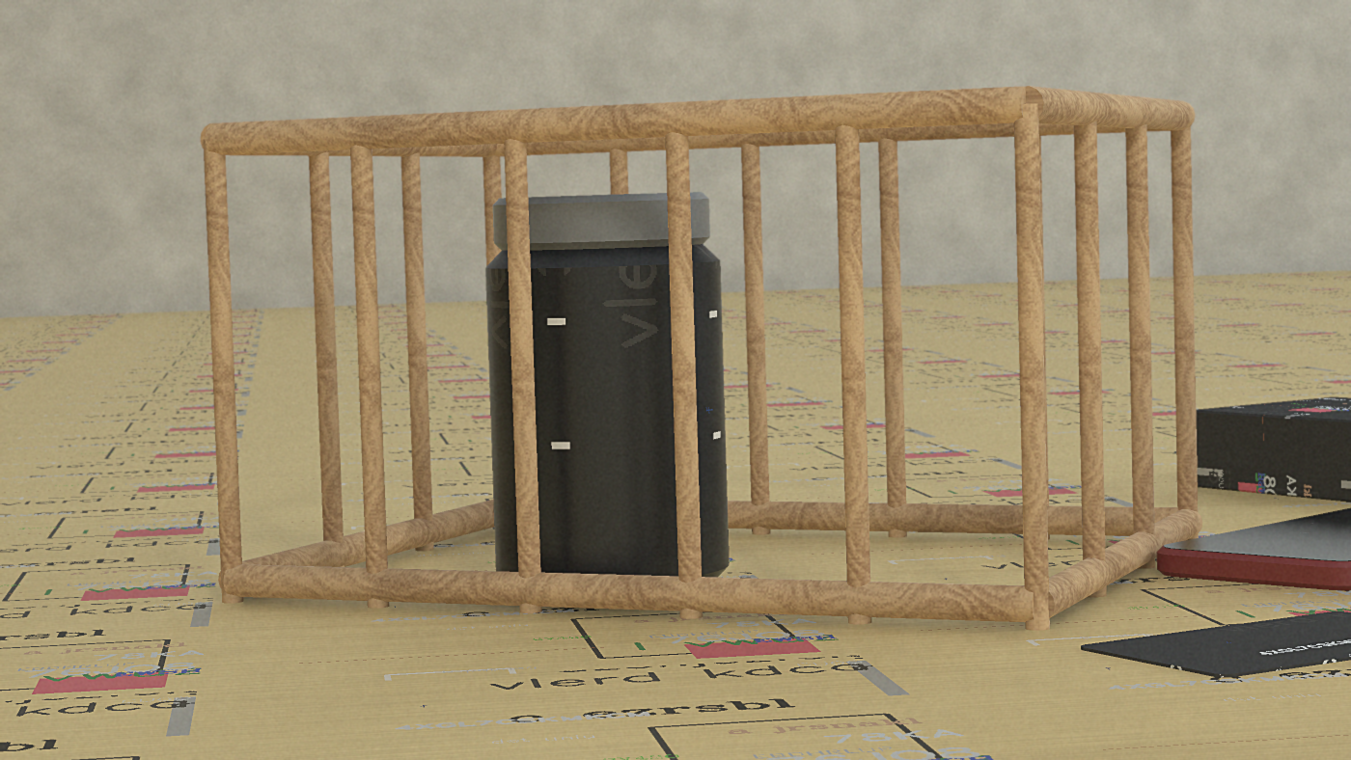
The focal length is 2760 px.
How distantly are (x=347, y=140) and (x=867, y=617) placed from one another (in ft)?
0.649

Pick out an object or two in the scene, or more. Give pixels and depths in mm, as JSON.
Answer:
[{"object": "jar", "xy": [607, 387], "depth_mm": 770}]

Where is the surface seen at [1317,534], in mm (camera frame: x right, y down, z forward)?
(190, 46, 816)

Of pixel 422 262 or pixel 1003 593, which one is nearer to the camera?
pixel 1003 593

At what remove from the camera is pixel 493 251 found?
0.956 meters

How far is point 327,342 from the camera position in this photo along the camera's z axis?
2.787 ft

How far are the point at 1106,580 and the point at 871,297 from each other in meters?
2.289

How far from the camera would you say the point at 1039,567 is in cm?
70.5

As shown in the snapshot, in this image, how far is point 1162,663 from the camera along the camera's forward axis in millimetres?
647

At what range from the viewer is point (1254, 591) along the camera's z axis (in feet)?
2.499

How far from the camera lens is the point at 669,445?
2.546 feet

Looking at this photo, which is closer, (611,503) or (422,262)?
(611,503)

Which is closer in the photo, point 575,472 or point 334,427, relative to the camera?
point 575,472

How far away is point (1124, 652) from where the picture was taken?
0.664 metres

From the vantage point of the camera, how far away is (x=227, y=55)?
3.259 metres

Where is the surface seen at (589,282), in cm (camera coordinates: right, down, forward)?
(-2.4, -2.7, 76.8)

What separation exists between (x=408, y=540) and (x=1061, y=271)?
259.5 cm

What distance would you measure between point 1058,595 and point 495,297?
186mm
